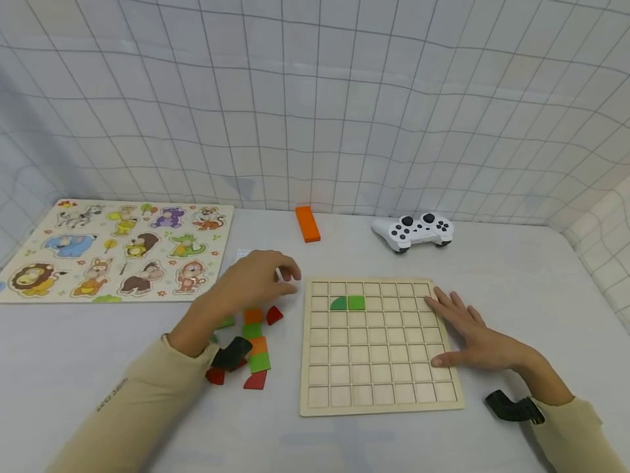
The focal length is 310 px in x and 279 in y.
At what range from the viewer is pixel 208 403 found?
0.417m

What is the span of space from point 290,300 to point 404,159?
324 millimetres

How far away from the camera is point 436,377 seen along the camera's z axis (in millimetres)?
429

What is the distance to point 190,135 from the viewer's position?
0.515 metres

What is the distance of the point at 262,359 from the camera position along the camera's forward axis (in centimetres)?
44.8

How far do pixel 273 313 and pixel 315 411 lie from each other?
0.523ft

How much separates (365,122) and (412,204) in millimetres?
217

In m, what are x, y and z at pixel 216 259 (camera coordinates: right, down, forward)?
(-0.161, 0.041, 0.550)

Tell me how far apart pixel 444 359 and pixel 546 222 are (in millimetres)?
452

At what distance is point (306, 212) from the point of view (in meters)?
0.630

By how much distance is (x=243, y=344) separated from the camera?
414 mm

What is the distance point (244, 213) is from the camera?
628 mm

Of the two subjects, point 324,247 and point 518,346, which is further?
point 324,247

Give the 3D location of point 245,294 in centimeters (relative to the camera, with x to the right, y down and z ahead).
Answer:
(-7.8, 7.4, 37.7)

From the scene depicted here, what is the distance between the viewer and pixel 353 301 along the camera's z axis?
0.507 m

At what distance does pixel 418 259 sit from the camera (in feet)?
1.878

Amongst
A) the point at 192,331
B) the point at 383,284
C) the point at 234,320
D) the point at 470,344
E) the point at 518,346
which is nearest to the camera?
the point at 192,331

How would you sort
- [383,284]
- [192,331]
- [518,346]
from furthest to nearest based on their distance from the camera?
1. [383,284]
2. [518,346]
3. [192,331]

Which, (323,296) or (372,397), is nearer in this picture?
(372,397)

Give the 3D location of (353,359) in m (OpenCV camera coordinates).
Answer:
(0.055, 0.195, 0.445)

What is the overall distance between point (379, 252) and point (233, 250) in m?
0.260

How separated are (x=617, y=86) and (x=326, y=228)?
0.519m

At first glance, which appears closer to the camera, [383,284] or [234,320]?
[234,320]
